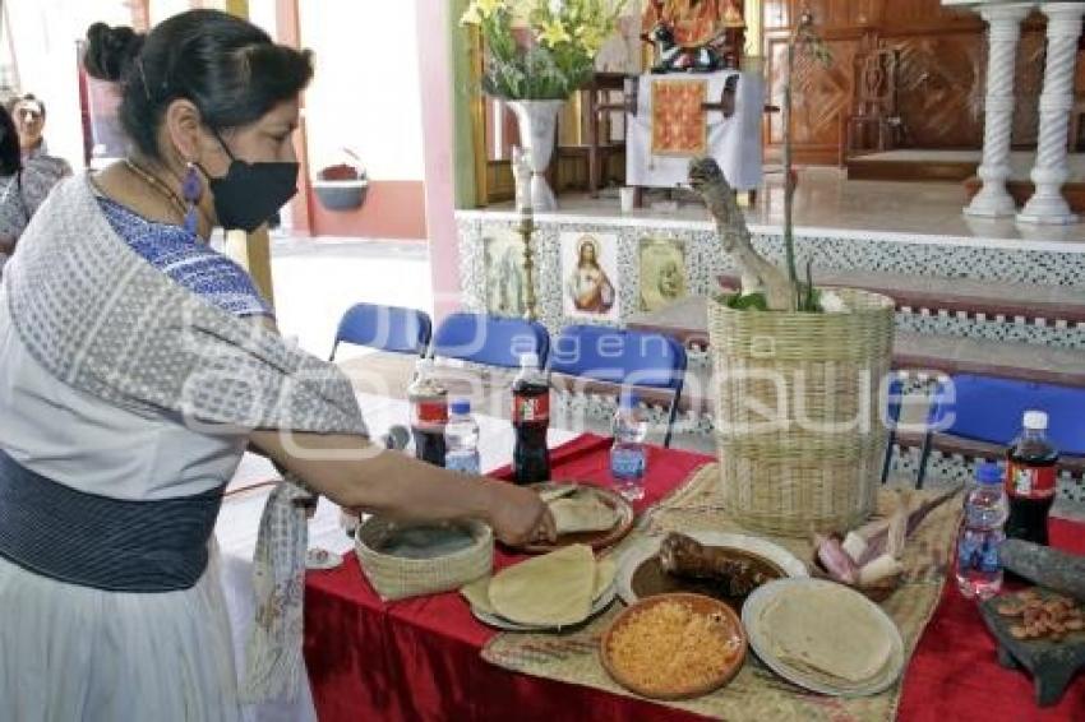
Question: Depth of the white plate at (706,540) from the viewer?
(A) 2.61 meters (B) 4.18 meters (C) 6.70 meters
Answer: A

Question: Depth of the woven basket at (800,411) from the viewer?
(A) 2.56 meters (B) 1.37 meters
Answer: A

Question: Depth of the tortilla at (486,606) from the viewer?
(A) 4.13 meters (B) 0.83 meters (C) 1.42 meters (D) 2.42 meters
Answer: D

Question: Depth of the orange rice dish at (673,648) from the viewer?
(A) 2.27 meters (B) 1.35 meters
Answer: A

